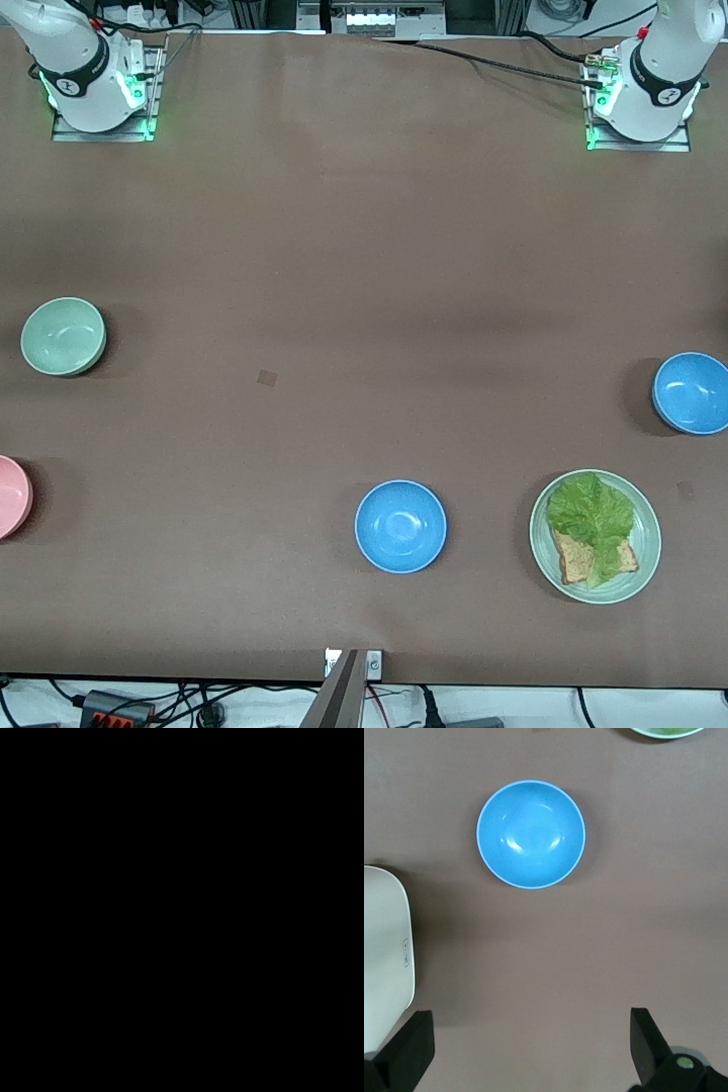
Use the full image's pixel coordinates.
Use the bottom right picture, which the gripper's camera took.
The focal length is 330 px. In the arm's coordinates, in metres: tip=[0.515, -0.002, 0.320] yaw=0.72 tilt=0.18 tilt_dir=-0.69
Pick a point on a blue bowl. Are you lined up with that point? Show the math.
Blue bowl: pixel (531, 835)
Spot straight below the gripper: (540, 880)
Error right in the image ≈ -0.011 m
Error up in the image ≈ 0.055 m
Image right, in the arm's axes = (cos(yaw), sin(yaw)) = (cos(0.72), sin(0.72)) = (0.752, 0.659)
Image up, in the arm's axes = (-sin(yaw), cos(yaw)) = (-0.659, 0.752)
Move = error right × image right + error up × image up = -0.011 × (0.752, 0.659) + 0.055 × (-0.659, 0.752) = (-0.045, 0.034) m
Target = tip + move = (0.515, -0.002) + (-0.045, 0.034) = (0.470, 0.032) m
Distance to move = √((-0.045)² + 0.034²) = 0.056 m
Lined up (within 0.02 m)? 0.056 ≥ 0.02, so no
